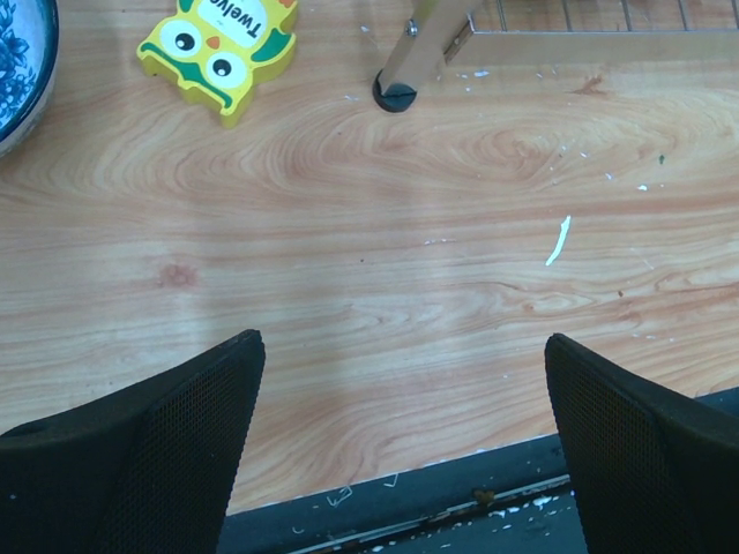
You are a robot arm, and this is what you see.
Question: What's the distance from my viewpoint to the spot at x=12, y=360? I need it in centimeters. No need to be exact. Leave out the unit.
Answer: 22

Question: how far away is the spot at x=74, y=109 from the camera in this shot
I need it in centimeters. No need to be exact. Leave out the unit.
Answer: 23

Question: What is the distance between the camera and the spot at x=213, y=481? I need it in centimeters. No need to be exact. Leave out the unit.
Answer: 11

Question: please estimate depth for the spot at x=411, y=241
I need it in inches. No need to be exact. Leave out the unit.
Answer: 10

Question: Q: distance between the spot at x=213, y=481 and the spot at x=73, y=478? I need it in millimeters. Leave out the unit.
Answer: 51

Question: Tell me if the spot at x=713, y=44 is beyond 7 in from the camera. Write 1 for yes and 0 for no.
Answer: 1

